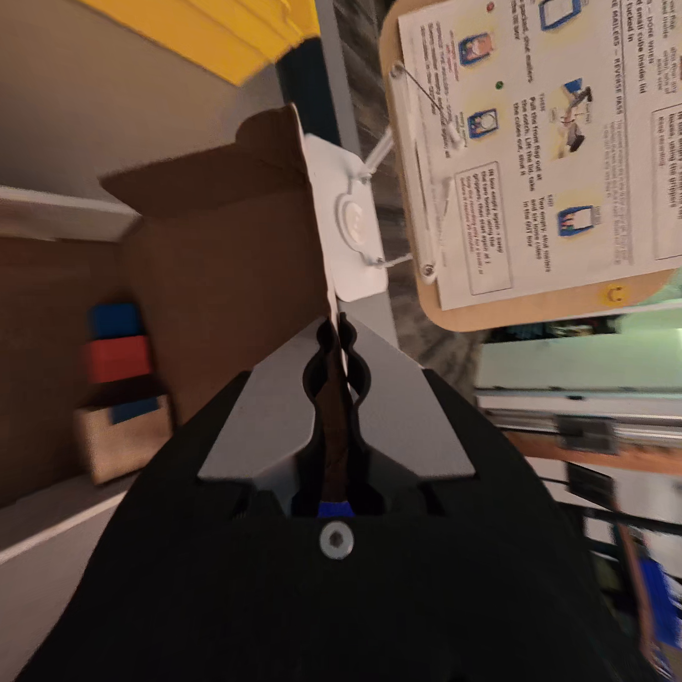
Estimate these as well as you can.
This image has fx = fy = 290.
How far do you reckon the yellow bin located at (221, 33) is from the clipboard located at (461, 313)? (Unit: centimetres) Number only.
33

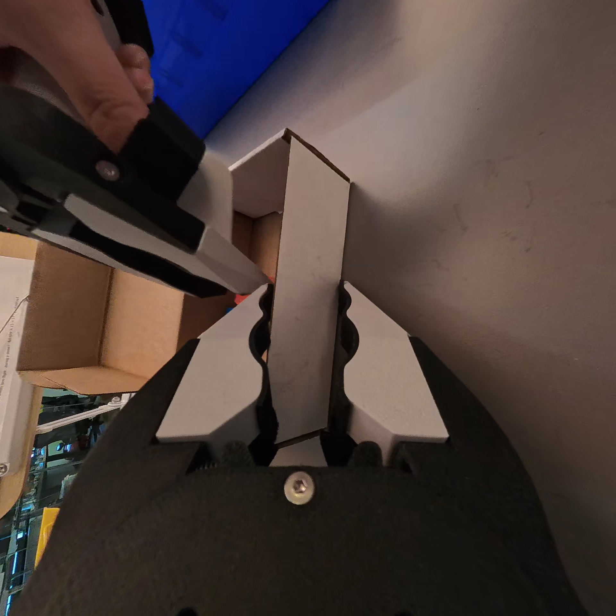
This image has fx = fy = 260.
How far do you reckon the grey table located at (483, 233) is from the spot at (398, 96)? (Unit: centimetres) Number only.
10

